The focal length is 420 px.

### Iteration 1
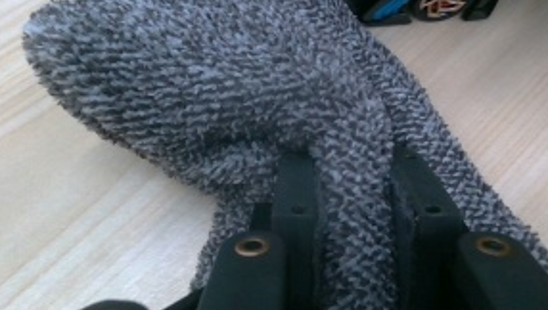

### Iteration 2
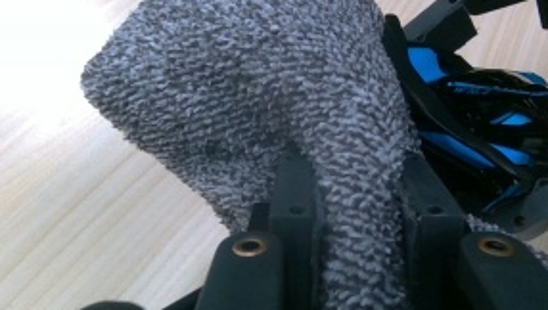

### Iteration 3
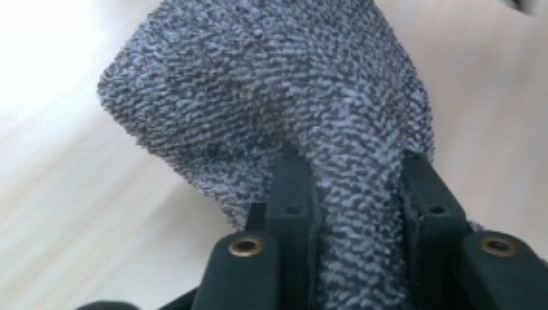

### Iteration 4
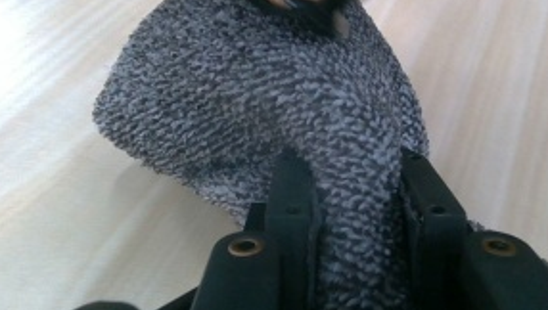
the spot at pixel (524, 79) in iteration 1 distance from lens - 14 cm
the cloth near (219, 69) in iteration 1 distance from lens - 8 cm
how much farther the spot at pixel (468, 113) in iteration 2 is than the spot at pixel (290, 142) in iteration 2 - 4 cm
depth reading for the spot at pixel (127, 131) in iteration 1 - 8 cm
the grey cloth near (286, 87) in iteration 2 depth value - 9 cm
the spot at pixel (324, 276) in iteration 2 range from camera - 8 cm
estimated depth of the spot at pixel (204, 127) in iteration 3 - 10 cm
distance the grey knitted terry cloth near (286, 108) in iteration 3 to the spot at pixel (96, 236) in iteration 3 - 12 cm
